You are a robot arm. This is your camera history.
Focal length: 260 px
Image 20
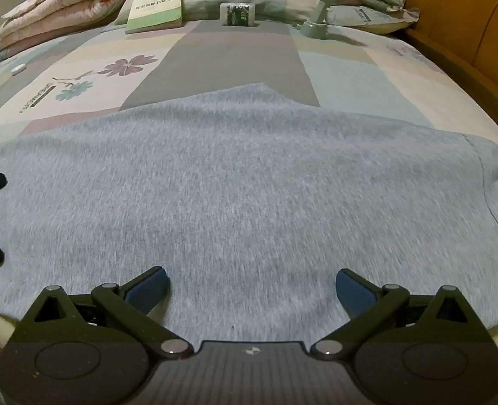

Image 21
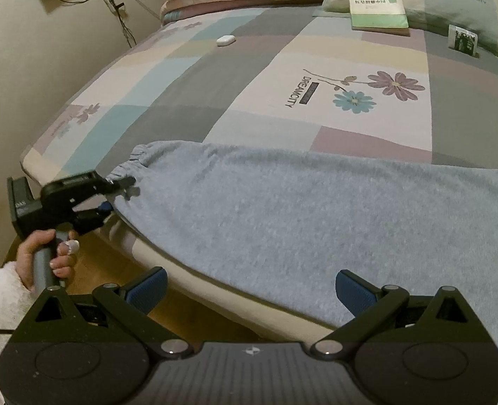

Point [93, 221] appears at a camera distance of 34.1 centimetres.
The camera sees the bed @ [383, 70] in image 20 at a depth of 41.7 centimetres.
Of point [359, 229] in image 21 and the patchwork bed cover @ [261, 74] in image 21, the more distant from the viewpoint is the patchwork bed cover @ [261, 74] in image 21.
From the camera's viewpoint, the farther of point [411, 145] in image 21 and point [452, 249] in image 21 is point [411, 145] in image 21.
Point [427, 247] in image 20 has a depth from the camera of 15.2 centimetres.
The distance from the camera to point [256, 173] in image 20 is 19.8 centimetres.
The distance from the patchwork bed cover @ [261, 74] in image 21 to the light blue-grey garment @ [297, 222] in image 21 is 36.0 centimetres.
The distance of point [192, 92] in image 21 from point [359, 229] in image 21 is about 45.3 centimetres.
